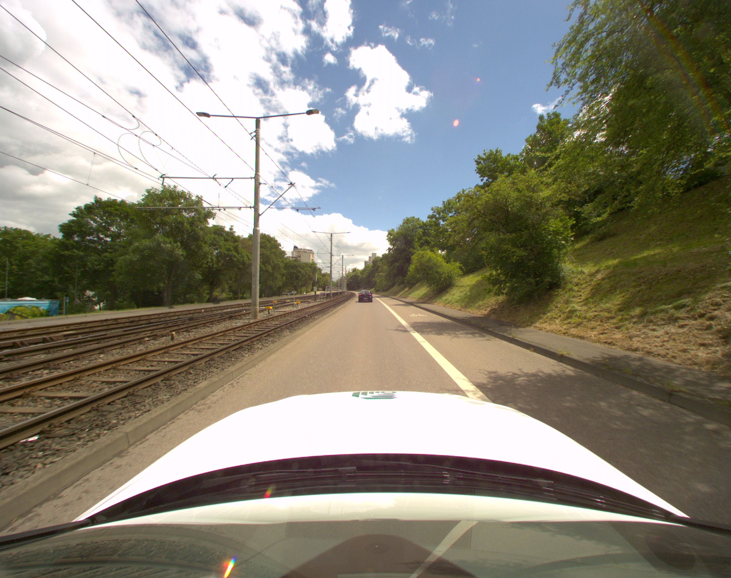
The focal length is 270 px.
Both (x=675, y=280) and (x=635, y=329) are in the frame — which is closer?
(x=635, y=329)

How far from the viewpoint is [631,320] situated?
675 cm

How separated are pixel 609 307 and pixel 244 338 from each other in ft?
35.9

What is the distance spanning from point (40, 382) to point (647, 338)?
11114 mm

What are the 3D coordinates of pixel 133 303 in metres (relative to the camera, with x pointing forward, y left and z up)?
(39.39, 34.14, -2.33)

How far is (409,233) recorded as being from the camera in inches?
2164

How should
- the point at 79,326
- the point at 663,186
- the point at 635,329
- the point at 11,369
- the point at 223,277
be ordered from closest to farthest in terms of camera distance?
the point at 11,369 < the point at 663,186 < the point at 635,329 < the point at 79,326 < the point at 223,277

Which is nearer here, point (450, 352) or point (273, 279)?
point (450, 352)

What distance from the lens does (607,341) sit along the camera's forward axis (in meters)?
6.44

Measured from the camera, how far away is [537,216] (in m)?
10.9

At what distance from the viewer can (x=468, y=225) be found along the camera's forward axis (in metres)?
13.2

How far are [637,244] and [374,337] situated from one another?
1346 cm

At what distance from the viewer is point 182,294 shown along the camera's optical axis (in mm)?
53415

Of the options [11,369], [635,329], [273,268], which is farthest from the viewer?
[273,268]

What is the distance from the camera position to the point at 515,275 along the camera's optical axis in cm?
1239

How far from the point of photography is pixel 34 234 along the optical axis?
2384 inches

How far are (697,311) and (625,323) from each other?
123cm

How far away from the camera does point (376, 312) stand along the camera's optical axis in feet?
59.6

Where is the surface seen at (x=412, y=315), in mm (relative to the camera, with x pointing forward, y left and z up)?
(15854, -2434, -1622)

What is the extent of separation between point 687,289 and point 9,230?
324ft

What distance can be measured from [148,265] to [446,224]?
22.3m

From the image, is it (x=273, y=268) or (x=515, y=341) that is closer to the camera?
(x=515, y=341)

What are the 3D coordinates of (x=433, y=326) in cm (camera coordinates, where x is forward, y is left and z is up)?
(1133, -258, -158)
